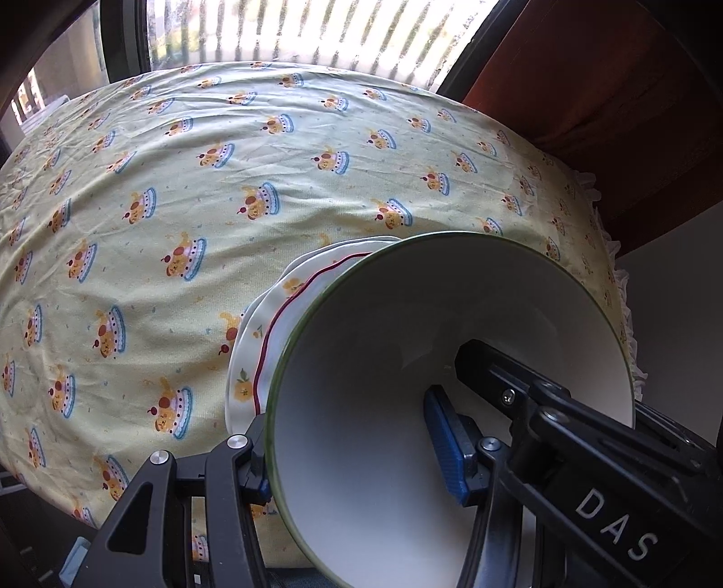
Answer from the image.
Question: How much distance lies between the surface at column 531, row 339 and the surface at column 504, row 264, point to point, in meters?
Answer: 0.037 meters

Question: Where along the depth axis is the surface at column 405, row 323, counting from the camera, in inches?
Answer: 4.2 inches

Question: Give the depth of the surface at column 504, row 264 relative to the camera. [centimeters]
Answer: 9.5 centimeters

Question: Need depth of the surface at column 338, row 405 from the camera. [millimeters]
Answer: 95 millimeters

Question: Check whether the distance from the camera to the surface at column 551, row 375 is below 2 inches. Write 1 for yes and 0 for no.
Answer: 0

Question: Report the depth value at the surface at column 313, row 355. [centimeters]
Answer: 8.3 centimeters

